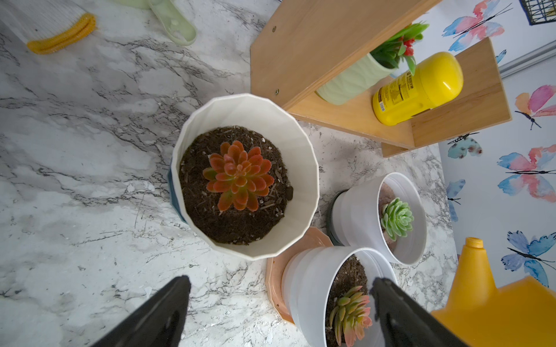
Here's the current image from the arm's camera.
Specify the displacement of the fingertips to the succulent at [239, 180], resolved along the gripper's left-right, up-down and forward-back axes. Give it in mm. Just the number. Count right and down and forward as positive.
-38, -5, 95
Work out how far the gripper fingertips are from the cream ribbed pot at [304, 168]. Give it in mm. Just the number.
143
